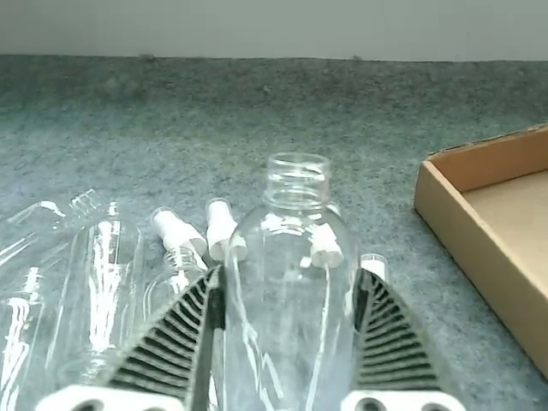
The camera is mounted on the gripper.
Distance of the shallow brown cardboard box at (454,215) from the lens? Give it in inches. I'd estimate 8.6 inches.
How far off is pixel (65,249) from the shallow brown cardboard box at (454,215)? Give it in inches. Best guess: 9.8 inches.
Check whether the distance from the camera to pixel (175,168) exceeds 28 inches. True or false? False
